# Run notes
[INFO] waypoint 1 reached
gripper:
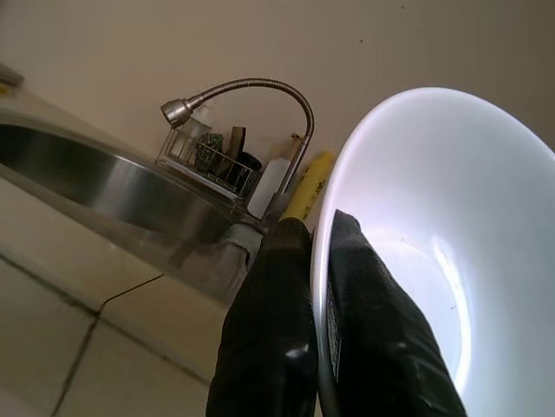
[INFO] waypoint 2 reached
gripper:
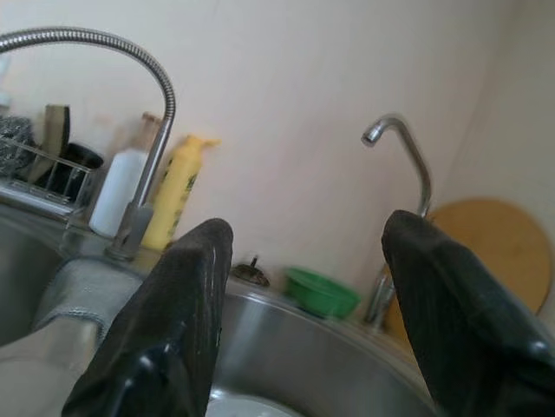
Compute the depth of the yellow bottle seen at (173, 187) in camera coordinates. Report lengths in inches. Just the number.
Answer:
21.5
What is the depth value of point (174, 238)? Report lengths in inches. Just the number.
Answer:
23.2
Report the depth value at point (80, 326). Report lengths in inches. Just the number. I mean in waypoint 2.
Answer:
10.9
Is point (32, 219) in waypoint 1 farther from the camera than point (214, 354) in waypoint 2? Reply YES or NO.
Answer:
YES
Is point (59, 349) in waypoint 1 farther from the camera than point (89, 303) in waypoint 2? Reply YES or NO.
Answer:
NO
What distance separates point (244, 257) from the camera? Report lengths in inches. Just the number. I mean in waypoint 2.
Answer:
25.3
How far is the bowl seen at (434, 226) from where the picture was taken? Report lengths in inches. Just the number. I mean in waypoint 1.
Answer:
5.9
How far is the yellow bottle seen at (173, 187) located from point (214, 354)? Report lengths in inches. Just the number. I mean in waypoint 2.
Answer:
19.5
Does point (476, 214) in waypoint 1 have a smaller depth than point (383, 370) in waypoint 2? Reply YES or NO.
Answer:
YES
